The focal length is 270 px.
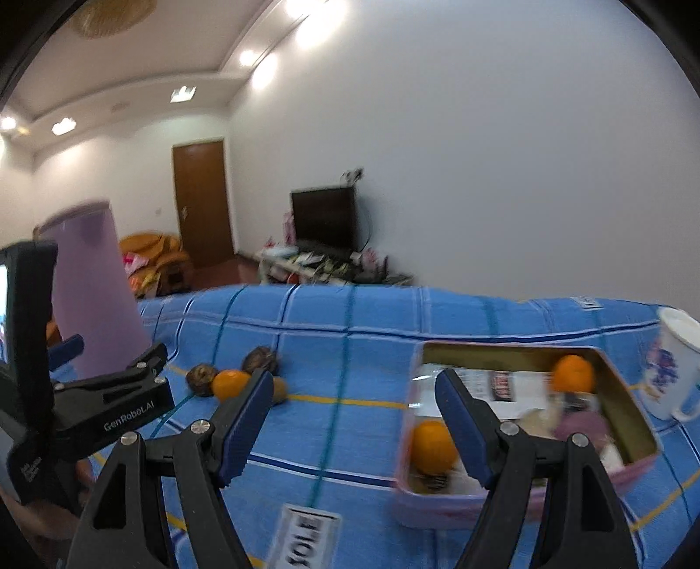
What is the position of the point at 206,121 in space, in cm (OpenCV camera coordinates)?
(-239.6, -297.0, 320.1)

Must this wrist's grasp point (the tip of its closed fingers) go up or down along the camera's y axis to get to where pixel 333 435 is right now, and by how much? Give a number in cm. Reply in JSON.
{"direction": "down", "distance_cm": 7.1}

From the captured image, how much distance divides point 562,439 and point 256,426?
18.2 cm

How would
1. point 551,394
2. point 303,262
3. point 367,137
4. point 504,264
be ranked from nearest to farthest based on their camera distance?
point 551,394
point 504,264
point 367,137
point 303,262

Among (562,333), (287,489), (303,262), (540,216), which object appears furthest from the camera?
(303,262)

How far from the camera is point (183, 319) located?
1.055 feet

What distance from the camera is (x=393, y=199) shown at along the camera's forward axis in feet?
5.01

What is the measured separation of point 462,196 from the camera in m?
1.19

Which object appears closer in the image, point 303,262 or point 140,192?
point 303,262

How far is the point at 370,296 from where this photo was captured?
0.30 meters

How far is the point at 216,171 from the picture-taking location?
3603mm

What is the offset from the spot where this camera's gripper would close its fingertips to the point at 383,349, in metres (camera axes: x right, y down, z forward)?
(0.031, 0.012, 0.142)

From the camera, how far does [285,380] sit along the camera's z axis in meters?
0.26

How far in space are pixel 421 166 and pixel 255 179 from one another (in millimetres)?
2458

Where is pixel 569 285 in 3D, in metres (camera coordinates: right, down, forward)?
(0.946, -0.069, 0.886)

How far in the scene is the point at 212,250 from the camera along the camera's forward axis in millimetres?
3939

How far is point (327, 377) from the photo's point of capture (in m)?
0.26

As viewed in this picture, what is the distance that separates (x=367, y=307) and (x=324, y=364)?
7.7cm

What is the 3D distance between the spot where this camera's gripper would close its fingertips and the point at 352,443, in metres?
0.10

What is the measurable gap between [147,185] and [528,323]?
4639mm

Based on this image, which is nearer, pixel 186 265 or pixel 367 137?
pixel 367 137

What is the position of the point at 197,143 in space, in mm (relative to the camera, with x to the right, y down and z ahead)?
(-2472, -2532, 3233)

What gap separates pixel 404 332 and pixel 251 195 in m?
3.53

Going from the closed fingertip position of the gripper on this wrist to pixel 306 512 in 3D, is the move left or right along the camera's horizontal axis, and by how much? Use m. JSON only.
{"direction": "left", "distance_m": 0.030}

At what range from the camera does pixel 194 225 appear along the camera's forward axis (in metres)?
3.62

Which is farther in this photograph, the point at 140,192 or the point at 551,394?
the point at 140,192

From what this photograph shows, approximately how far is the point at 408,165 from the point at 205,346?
1441mm
